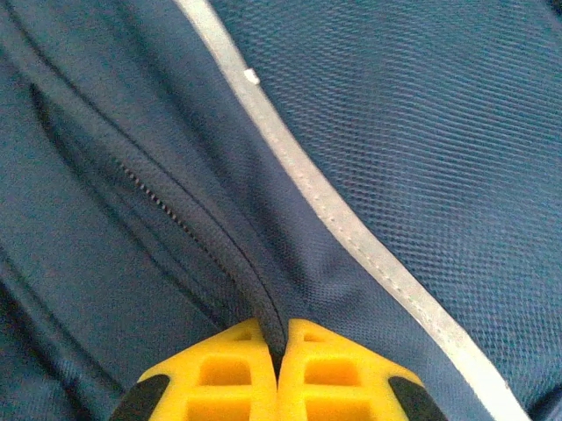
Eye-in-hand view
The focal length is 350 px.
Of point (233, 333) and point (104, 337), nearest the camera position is point (233, 333).
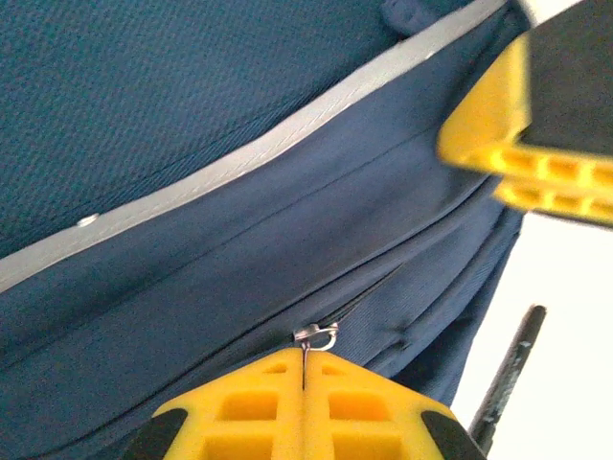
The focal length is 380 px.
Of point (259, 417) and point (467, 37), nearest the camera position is point (259, 417).
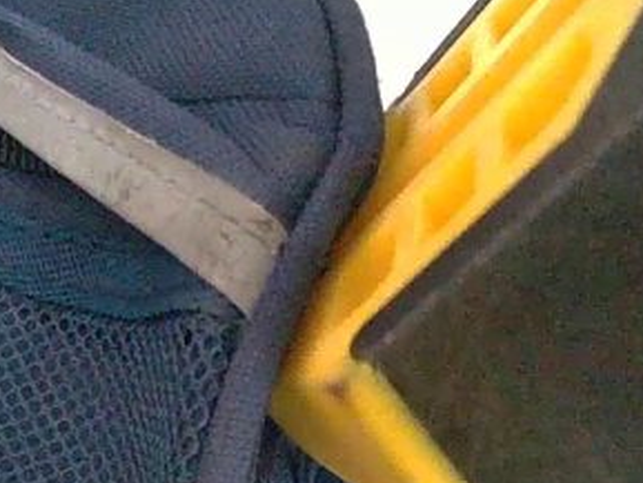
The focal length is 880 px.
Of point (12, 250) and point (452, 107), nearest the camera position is point (452, 107).
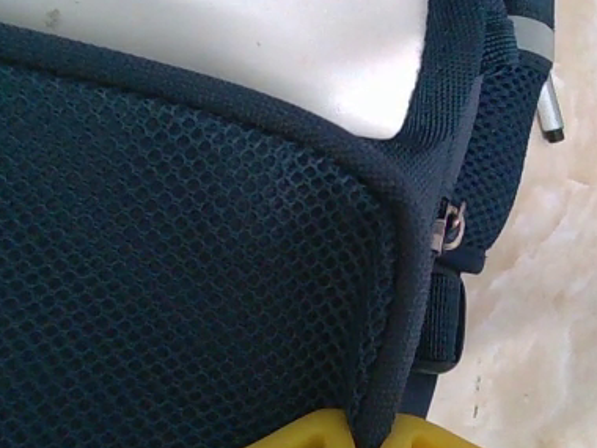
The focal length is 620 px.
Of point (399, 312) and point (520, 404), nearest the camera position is point (399, 312).
